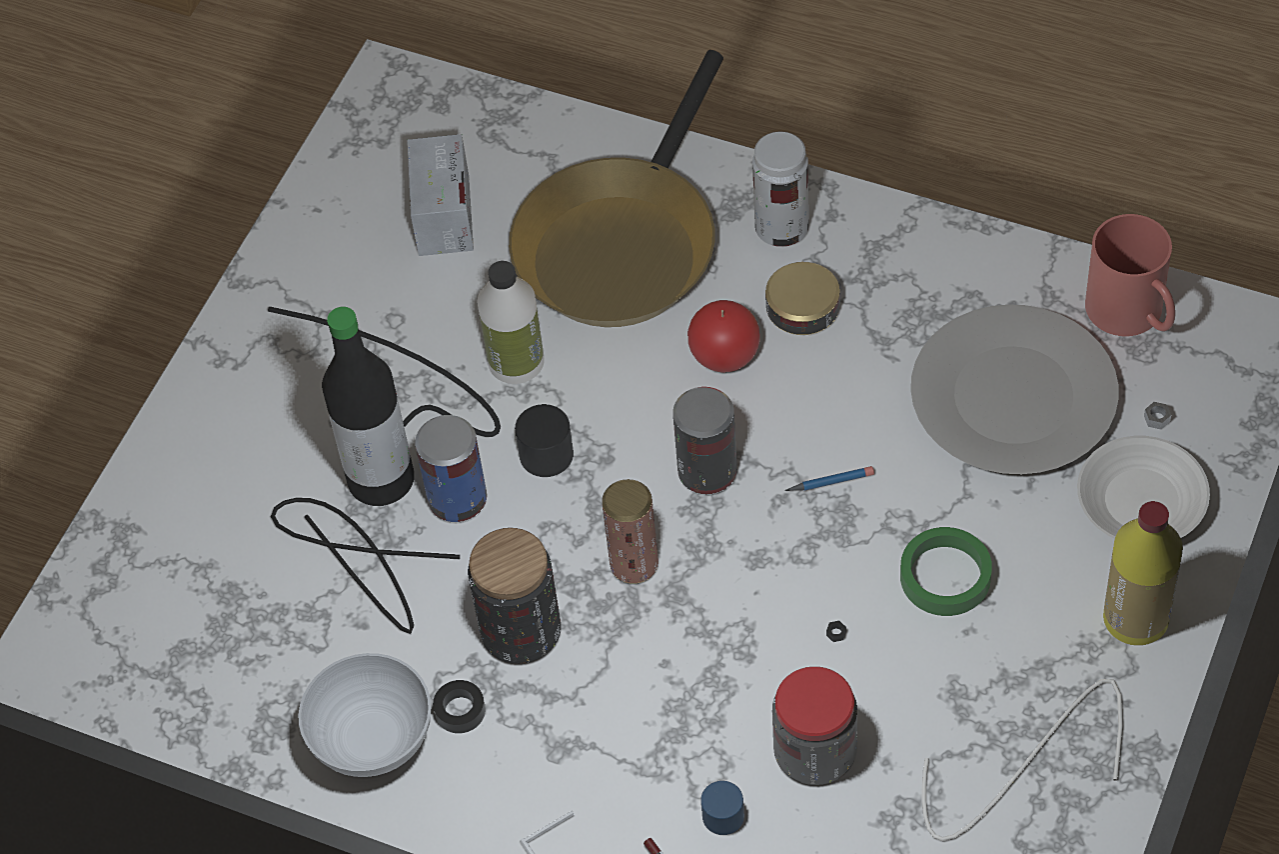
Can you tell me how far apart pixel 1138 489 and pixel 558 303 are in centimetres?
70.0

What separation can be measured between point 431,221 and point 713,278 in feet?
1.100

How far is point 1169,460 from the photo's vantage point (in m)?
3.097

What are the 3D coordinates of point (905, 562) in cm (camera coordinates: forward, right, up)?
(303.2, 28.6, -14.5)

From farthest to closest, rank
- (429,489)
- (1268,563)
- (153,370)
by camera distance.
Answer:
(153,370), (429,489), (1268,563)

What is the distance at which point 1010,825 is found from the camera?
287.8 cm

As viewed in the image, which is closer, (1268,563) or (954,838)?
(1268,563)

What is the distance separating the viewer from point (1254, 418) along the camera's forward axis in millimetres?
3137

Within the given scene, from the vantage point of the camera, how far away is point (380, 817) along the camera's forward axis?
2.924m

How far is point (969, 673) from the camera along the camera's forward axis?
9.773ft

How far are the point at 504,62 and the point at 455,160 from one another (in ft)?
3.385

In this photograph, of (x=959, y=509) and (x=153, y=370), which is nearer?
(x=959, y=509)

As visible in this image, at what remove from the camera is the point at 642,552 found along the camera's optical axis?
3.013 metres

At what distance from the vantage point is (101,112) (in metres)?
4.304

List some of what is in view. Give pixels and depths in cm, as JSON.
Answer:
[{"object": "plate", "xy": [1142, 480], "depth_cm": 309.6}, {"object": "nut", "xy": [835, 626], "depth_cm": 301.5}]

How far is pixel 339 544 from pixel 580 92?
1346 millimetres

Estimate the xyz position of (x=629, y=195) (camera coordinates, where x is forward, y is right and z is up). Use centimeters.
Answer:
(335.8, -1.2, 27.5)

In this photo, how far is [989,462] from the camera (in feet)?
10.195
